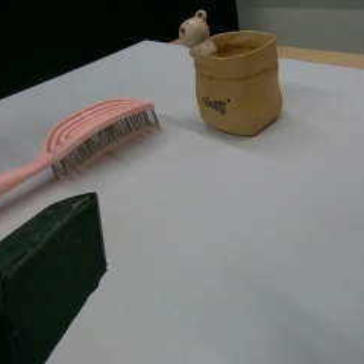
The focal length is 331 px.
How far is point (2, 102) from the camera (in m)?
0.52
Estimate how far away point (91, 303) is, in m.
0.19
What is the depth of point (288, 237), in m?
0.21
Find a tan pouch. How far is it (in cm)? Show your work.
Location: (238, 84)
Edge pixels: (195, 86), (277, 81)
Apparent size = sqrt((277 - 195)^2 + (86 - 81)^2) = 82 px
Actual size: about 7.5 cm
Depth = focal length * actual size / apparent size = 331 * 7.5 / 82 = 30.3 cm
